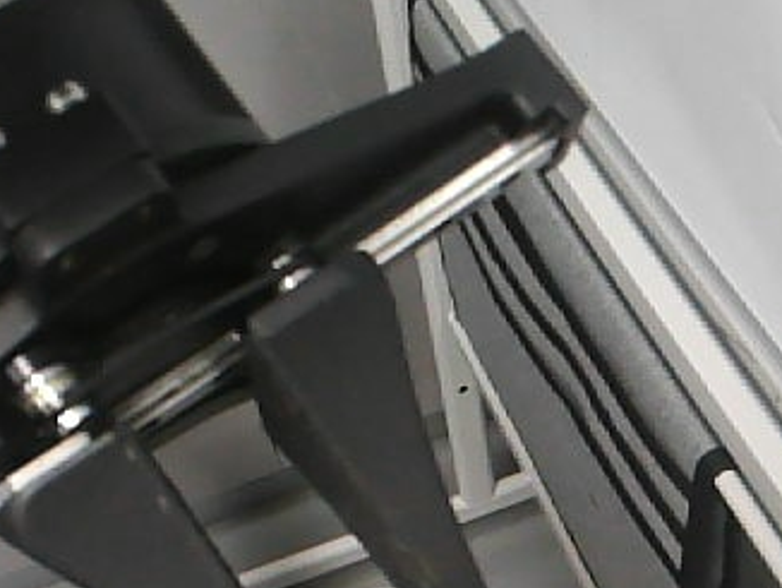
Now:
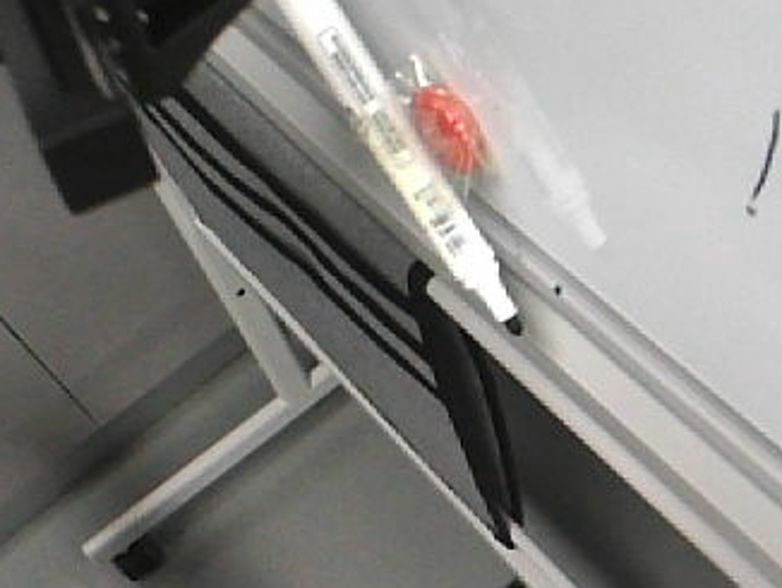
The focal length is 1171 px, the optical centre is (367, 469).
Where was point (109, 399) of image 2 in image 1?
hidden
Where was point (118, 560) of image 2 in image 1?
out of view
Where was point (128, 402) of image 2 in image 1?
hidden
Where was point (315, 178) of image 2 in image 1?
[629, 336]
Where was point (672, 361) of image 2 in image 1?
out of view
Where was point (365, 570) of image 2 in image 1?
out of view
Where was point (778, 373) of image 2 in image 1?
out of view
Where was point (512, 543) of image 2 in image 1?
out of view
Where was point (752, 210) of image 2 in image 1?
out of view
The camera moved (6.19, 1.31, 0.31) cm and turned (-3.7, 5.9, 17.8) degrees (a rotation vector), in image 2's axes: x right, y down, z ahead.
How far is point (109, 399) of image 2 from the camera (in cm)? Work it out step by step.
Match in image 1: hidden, so can't triangulate
Depth by eye ~ 130.8 cm
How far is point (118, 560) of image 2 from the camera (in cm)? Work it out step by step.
Match in image 1: out of view, so can't triangulate
Depth by eye ~ 133.8 cm
